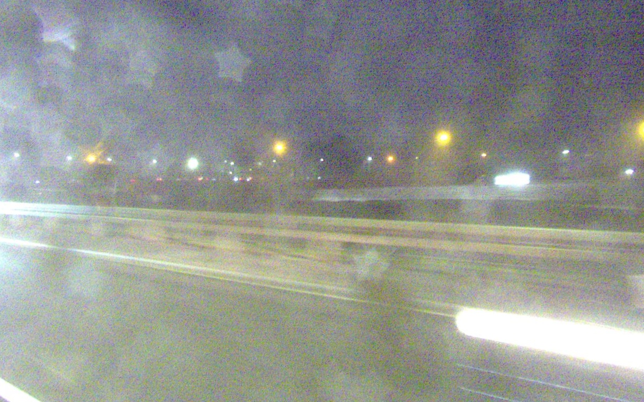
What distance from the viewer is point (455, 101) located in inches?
500

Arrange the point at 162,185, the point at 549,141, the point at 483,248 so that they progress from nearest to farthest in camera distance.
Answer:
the point at 483,248 < the point at 549,141 < the point at 162,185

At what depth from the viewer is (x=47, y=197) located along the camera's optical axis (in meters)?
21.6

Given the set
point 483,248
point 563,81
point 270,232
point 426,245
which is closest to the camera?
point 483,248

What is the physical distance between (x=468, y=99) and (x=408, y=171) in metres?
2.15

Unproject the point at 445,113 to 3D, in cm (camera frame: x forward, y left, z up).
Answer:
(1285, -299, 206)

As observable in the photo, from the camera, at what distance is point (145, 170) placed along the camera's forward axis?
57.1ft

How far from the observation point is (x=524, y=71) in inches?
506

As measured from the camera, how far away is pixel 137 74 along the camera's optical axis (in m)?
2.74

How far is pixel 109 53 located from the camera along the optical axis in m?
2.70

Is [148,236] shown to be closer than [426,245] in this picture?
No

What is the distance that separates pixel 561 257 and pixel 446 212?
18.5 ft

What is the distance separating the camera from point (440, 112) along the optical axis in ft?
43.7

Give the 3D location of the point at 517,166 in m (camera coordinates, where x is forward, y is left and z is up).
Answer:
(12.33, -4.48, 0.78)

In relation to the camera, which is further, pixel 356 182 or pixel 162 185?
pixel 162 185

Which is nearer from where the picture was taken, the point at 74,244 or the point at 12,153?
the point at 74,244

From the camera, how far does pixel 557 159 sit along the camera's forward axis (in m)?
12.2

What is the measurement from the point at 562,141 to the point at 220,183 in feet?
31.0

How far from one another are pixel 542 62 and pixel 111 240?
10300mm

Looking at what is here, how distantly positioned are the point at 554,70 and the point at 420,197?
4.22 meters

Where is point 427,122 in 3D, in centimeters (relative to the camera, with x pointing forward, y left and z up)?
(1328, -263, 191)

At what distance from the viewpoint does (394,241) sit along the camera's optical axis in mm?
6509

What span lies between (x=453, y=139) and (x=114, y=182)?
12.5 meters
